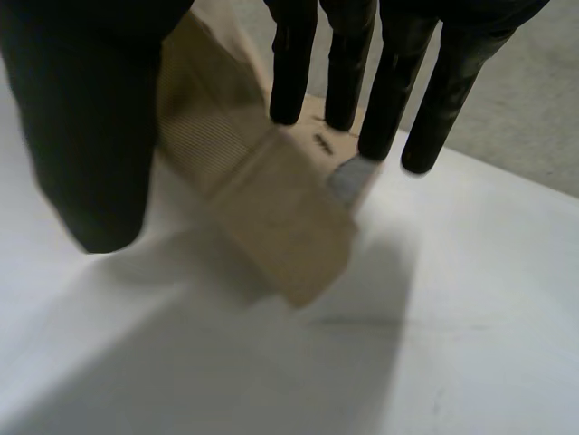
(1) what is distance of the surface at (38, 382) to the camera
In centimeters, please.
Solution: 21.7 centimeters
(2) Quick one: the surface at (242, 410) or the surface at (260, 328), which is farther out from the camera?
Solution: The surface at (260, 328)
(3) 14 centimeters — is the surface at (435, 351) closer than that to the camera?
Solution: No
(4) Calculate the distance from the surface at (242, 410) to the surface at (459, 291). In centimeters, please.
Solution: 23.0 centimeters
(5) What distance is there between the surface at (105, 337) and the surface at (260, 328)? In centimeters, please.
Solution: 11.0 centimeters
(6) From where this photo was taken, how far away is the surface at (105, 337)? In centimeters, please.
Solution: 24.5 centimeters
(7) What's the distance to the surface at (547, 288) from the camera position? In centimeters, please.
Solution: 36.6 centimeters
